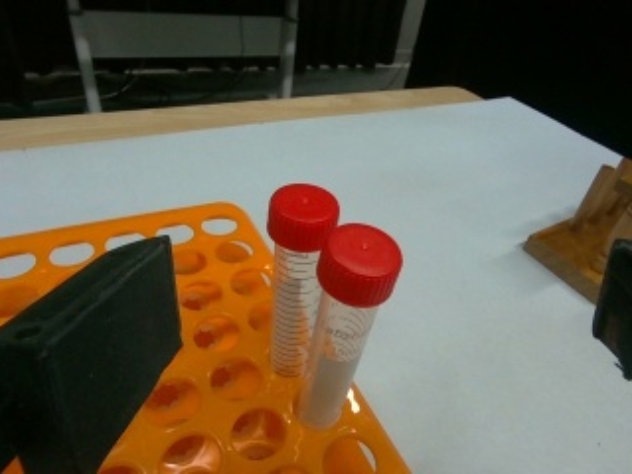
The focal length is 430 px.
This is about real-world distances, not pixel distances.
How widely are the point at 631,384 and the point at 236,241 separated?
0.788ft

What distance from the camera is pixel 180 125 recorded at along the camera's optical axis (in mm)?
452

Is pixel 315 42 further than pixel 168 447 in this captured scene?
Yes

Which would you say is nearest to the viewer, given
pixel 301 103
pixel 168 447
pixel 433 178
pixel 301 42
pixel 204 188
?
pixel 168 447

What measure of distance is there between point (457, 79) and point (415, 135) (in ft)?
3.429

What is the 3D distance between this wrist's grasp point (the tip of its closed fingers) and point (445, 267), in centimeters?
20.2

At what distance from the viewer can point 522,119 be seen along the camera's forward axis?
21.92 inches

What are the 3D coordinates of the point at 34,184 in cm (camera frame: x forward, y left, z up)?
(31.3, 19.6, 3.7)

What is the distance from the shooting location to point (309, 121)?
0.456 m

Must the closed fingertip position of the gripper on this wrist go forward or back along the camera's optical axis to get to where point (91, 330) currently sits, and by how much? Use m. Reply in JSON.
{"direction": "back", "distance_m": 0.048}

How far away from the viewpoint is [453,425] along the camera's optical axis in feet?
0.677

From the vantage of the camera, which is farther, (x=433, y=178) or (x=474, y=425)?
(x=433, y=178)

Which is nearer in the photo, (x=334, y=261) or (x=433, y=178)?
(x=334, y=261)

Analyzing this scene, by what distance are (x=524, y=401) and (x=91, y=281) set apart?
8.89 inches

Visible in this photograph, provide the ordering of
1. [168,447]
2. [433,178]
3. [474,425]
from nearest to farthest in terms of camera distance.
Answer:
1. [168,447]
2. [474,425]
3. [433,178]

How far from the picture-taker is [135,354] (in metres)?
0.075

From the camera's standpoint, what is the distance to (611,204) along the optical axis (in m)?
0.333

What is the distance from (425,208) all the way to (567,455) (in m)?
0.205

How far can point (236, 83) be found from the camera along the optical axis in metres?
2.113

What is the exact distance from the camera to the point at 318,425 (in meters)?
0.148

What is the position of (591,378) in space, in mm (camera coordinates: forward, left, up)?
(237, -160, -82)

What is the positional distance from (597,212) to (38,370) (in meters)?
0.381

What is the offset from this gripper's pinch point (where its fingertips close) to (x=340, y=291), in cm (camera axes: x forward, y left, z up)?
(-0.7, 1.1, -0.6)

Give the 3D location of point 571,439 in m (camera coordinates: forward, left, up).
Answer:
(0.206, -0.129, -0.102)

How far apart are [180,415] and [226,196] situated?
205mm

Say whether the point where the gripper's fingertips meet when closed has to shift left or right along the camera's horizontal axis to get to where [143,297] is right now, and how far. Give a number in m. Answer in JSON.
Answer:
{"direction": "left", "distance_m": 0.048}

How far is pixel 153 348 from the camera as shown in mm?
81
